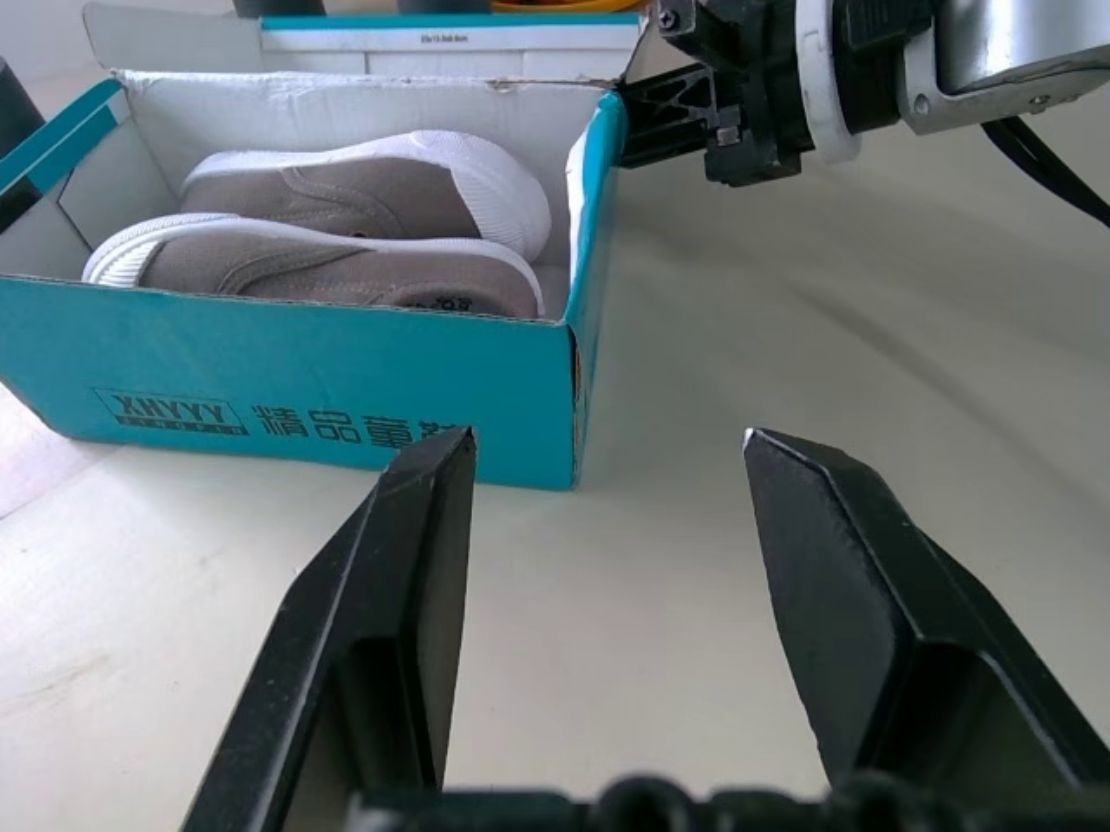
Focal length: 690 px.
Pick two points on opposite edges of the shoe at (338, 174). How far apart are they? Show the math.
Physical size ≈ 13.6 cm
Opposite edges: (211, 157), (546, 204)
Size in pixels = √((546 - 211)² + (204 - 157)²) = 338 px
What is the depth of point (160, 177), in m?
0.305
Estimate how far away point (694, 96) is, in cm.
24.1
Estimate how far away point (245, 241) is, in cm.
22.2
